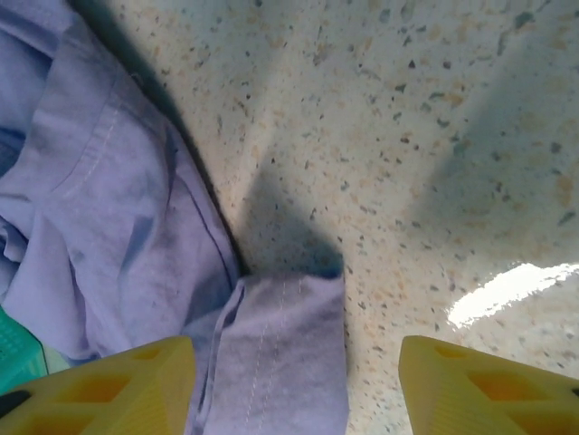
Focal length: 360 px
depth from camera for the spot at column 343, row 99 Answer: Approximately 0.097 m.
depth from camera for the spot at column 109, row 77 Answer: Approximately 0.117 m.
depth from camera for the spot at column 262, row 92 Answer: Approximately 0.110 m.
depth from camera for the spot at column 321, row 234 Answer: Approximately 0.128 m.
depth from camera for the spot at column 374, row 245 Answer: Approximately 0.118 m.
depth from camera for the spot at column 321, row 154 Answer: Approximately 0.110 m.
